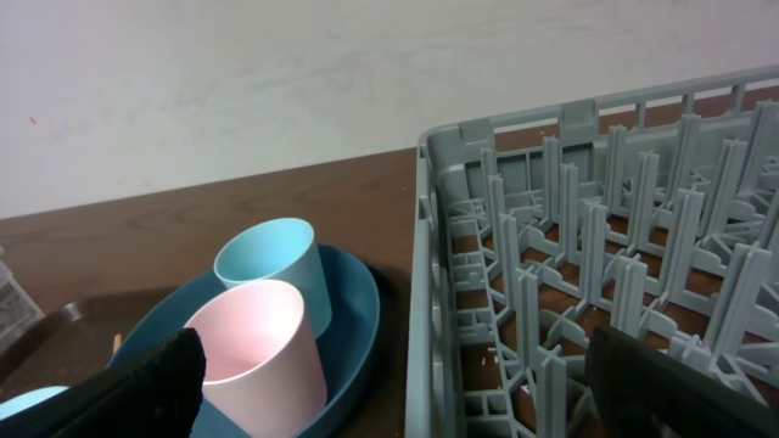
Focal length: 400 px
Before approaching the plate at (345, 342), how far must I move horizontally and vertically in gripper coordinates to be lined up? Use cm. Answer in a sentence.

Go 3.3 cm left and 14.4 cm down.

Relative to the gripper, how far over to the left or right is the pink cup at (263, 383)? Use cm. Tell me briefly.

For the pink cup at (263, 383): 6.1 cm left.

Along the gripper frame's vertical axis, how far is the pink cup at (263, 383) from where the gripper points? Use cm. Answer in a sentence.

I'd say 8.6 cm down.

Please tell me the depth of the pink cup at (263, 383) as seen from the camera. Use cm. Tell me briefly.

About 19.6 cm.

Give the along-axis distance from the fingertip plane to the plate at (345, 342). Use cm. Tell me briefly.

Roughly 16.6 cm ahead of the tips.

